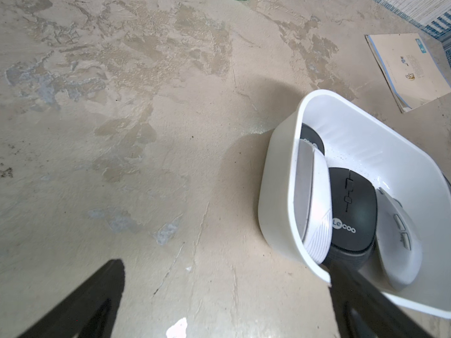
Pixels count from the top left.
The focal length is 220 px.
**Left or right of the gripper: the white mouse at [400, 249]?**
Right for the white mouse at [400, 249].

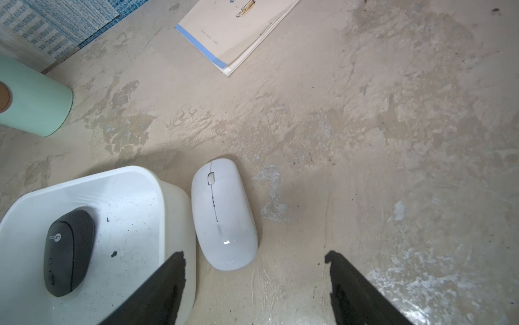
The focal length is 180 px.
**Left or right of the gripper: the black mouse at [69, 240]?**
Left for the black mouse at [69, 240].

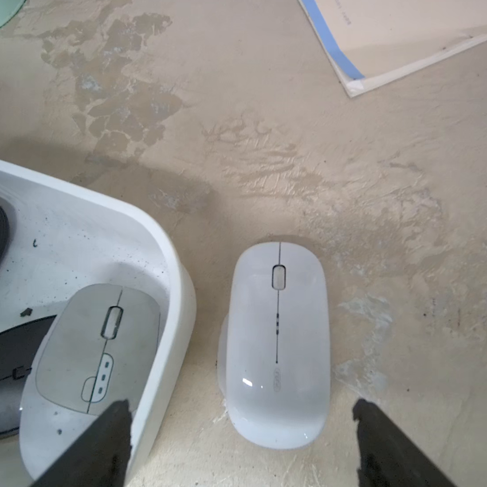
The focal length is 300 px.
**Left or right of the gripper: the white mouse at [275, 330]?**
Right for the white mouse at [275, 330].

